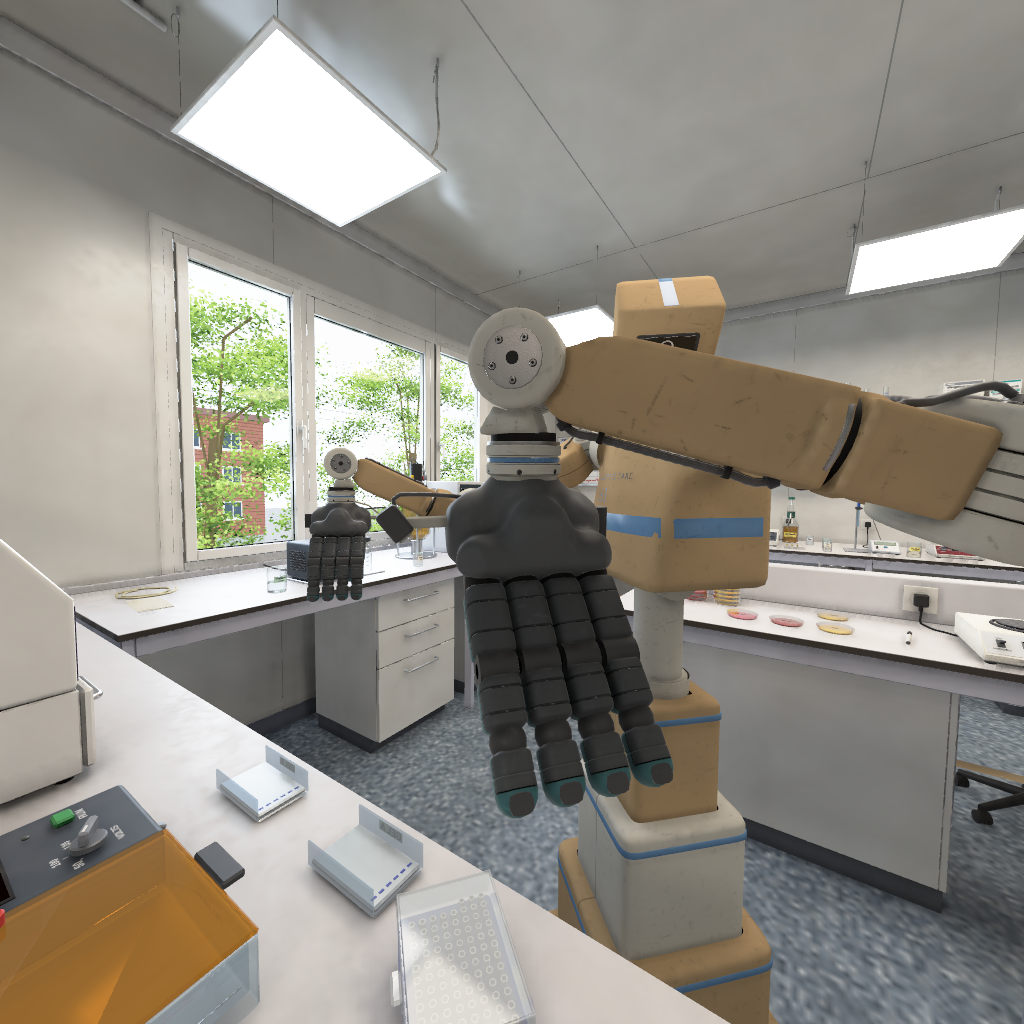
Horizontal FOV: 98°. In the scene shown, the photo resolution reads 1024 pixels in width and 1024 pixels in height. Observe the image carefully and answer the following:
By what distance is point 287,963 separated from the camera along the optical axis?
392 millimetres

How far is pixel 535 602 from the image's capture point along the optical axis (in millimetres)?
304

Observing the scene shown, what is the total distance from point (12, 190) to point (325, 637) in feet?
6.88

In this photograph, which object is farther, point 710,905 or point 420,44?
point 420,44

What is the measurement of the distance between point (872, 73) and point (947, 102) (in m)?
0.42

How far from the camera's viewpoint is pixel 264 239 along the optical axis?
2242 mm

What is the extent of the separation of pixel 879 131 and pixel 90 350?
134.97 inches

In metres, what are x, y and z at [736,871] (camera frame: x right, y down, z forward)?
(0.423, 0.677, 0.831)

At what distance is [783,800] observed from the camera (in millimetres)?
1598

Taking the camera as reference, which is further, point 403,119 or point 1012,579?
point 1012,579

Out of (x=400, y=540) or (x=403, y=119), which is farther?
(x=403, y=119)

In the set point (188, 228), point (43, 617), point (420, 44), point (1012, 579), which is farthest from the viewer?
point (1012, 579)

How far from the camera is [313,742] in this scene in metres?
2.27

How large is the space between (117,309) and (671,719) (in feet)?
7.99

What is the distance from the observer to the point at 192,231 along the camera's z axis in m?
1.98

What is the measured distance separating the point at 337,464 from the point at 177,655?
5.613 feet

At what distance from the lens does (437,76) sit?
1.64 metres

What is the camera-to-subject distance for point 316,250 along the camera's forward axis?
2478mm

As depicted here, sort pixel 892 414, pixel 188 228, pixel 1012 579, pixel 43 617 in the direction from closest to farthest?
pixel 892 414 < pixel 43 617 < pixel 188 228 < pixel 1012 579

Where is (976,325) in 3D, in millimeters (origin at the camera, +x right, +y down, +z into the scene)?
(3213, -1290, 3050)

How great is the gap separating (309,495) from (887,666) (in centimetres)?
257.2

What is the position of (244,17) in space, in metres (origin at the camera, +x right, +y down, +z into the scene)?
(-0.903, -1.670, 1.489)

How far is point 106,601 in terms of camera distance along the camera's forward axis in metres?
1.59
